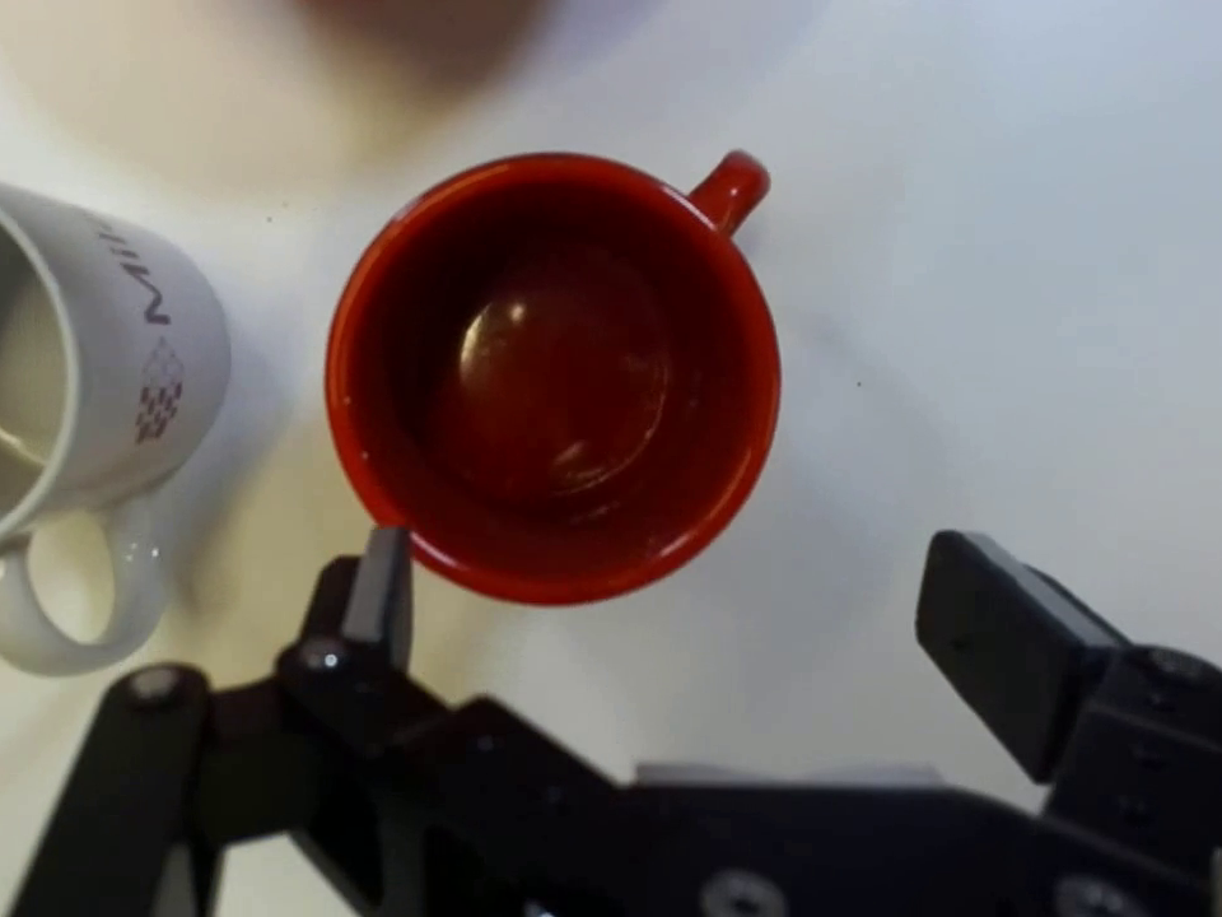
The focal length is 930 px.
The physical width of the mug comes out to 0.094 metres.
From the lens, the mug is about 0.266 metres away.
